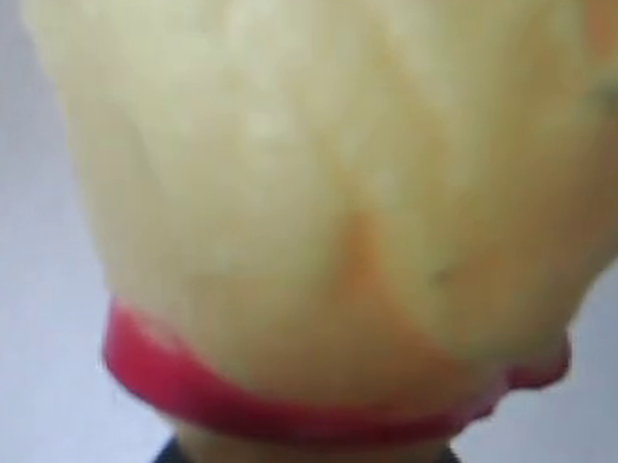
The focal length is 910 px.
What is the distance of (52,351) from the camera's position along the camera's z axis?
292 millimetres

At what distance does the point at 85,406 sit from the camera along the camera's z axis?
293 mm

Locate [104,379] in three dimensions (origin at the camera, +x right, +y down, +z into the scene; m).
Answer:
(-0.065, 0.047, 0.290)

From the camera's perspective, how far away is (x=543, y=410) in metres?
0.251

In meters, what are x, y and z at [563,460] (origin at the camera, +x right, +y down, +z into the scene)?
(0.070, 0.063, 0.252)

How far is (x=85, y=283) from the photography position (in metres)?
0.284

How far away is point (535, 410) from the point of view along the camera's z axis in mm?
252

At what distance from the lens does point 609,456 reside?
24.8 cm

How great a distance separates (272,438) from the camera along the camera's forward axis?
74 mm

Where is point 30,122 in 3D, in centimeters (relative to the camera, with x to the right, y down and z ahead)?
(-8.5, -3.3, 27.8)

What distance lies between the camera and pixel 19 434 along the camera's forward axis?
301 mm

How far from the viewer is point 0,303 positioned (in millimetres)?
294
